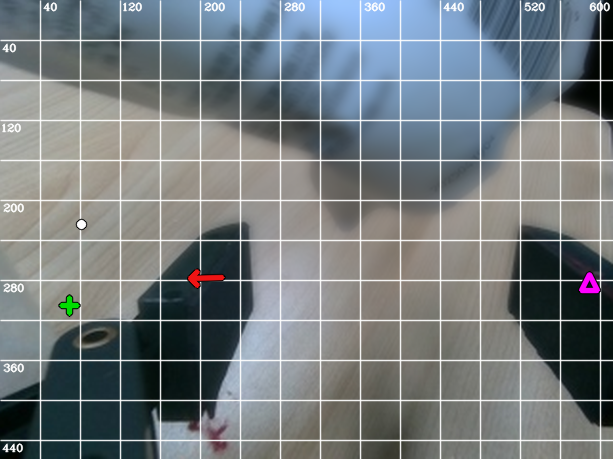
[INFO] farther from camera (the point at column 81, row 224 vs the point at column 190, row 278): The point at column 81, row 224.
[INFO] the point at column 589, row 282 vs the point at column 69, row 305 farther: The point at column 69, row 305.
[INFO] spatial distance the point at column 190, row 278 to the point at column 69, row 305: 14.2 cm.
